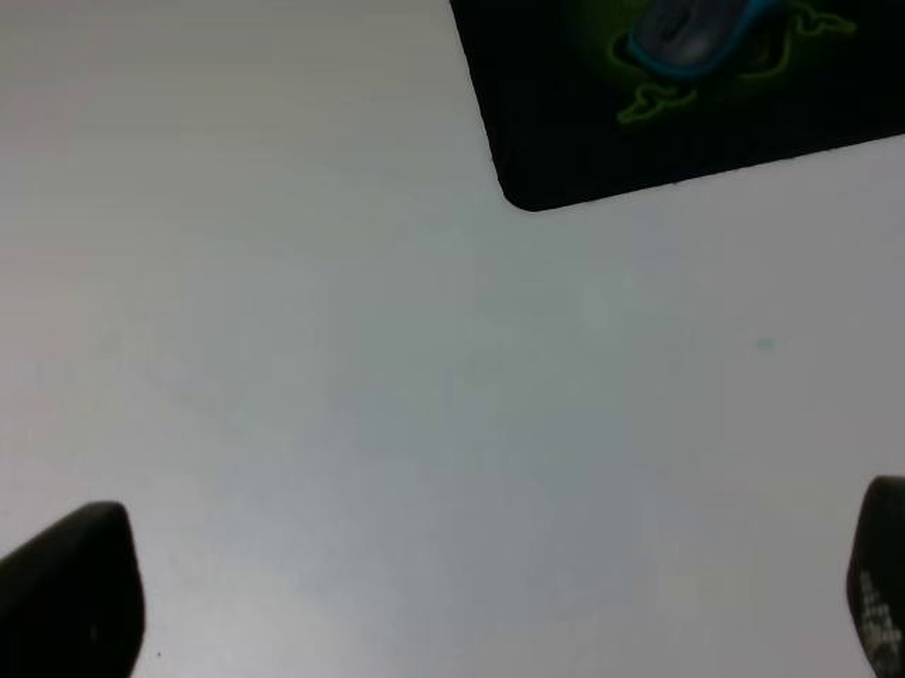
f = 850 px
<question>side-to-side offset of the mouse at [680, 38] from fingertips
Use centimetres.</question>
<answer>right 12.1 cm</answer>
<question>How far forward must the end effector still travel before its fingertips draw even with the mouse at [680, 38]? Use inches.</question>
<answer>15.8 in</answer>
